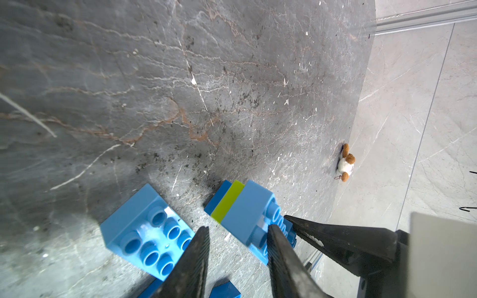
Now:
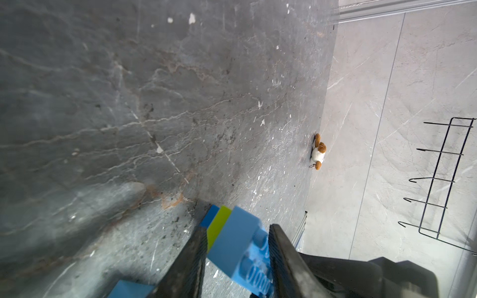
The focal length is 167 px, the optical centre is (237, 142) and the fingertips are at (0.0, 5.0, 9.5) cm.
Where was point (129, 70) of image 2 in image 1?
[180, 3]
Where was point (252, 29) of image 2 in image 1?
[284, 7]
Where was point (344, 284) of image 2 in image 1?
[358, 247]
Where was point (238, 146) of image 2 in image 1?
[260, 113]
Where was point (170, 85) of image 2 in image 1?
[208, 29]
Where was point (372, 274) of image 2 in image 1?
[386, 237]
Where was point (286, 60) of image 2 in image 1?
[314, 50]
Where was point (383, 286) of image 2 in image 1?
[398, 248]
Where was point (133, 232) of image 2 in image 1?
[164, 145]
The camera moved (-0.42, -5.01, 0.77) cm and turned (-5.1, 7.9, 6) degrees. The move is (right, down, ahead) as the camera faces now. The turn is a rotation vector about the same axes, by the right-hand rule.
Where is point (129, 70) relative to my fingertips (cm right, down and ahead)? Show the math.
Match in image 1: (180, 3)
Lens distortion: small
Corrected for the turn = (180, 3) rotated by (5.1, -7.9, -6) degrees = (129, -26)
Shift in y = -26 − 70 = -96 px
Pixels from centre = -26 − 142 = -168 px
Depth = (focal length × move down − pixels from centre × move ahead) / shift = (167 × (-5.01) − (-168) × 0.77) / (-96) = (-836.67 − (-129.36)) / (-96) = -707.31 / (-96) = 7.4 cm
Right of the camera ≈ -4.8 cm
Down from the camera ≈ -3.0 cm
From the fingertips = (right, down, depth) − fingertips = (-4.8, -3.0, 7.4) − (0.0, 5.0, 9.5) = (-4.8, -8.0, -2.1) cm
Would closing now pinch that exact spot? no
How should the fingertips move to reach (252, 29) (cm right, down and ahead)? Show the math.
Match in image 1: (284, 7)
Lens distortion: small
Corrected for the turn = (284, 7) rotated by (5.1, -7.9, -6) degrees = (247, -19)
Shift in y = -19 − 29 = -48 px
Pixels from centre = -19 − 142 = -161 px
Depth = (focal length × move down − pixels from centre × move ahead) / shift = (167 × (-5.01) − (-161) × 0.77) / (-48) = (-836.67 − (-123.97)) / (-48) = -712.7 / (-48) = 14.8 cm
Right of the camera ≈ 1.4 cm
Down from the camera ≈ -9.4 cm
From the fingertips = (right, down, depth) − fingertips = (1.4, -9.4, 14.8) − (0.0, 5.0, 9.5) = (1.4, -14.4, 5.3) cm
Would closing now pinch that exact spot? no
